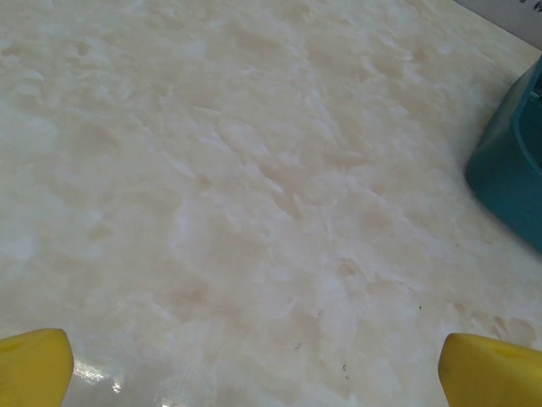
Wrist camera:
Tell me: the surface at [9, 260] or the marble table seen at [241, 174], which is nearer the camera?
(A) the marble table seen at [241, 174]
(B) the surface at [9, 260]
(B)
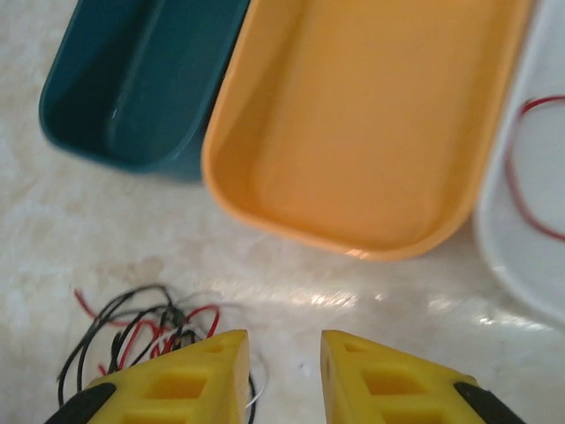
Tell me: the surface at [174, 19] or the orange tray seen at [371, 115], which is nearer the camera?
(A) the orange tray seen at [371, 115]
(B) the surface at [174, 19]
(A)
